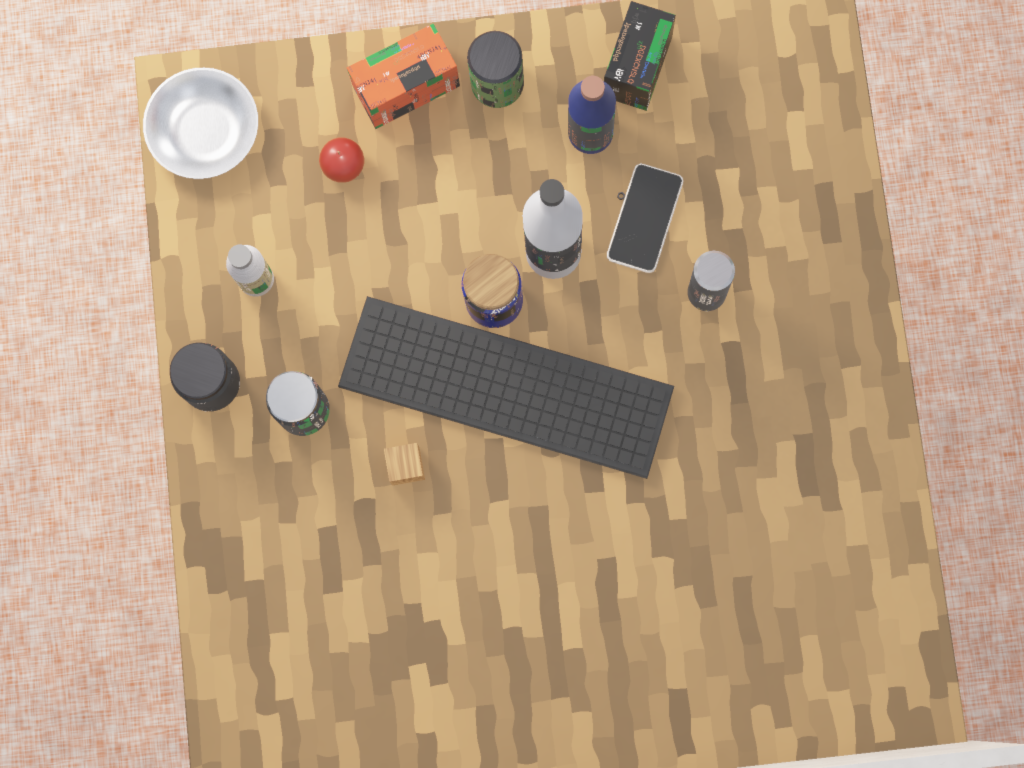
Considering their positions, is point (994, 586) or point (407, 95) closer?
point (407, 95)

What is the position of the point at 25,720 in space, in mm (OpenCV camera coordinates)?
(-809, 559, 3089)

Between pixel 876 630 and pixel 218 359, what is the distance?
93.3cm

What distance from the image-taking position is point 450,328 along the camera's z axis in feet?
8.239

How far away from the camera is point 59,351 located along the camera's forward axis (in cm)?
319.7

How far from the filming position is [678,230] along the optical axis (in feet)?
8.335

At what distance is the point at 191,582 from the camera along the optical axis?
2475 mm

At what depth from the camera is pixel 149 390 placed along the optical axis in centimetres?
318.0

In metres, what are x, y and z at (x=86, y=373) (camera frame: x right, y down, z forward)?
(-0.730, -0.018, 3.189)

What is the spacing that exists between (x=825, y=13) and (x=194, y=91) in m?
0.885

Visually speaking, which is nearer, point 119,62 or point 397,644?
point 397,644

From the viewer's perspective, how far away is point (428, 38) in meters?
2.512

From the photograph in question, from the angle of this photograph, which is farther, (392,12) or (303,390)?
(392,12)

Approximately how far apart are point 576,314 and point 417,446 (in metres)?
0.285

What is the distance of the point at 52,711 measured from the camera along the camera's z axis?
3090mm

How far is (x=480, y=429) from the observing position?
2.497 meters

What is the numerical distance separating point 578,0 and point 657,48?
819mm
